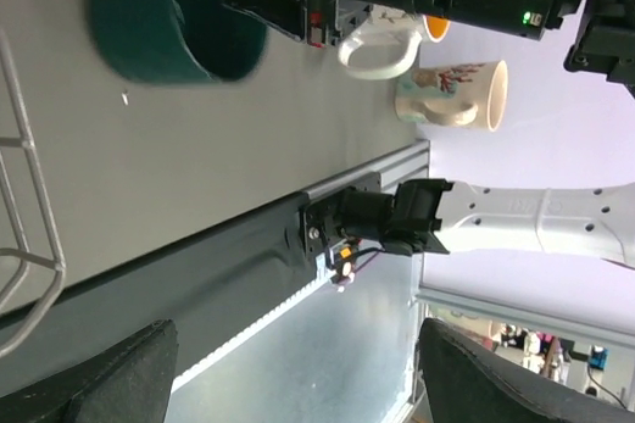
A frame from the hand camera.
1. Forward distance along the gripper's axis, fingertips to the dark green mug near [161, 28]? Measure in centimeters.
21.0 cm.
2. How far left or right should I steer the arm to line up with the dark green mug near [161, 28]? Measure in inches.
3.2 in left.
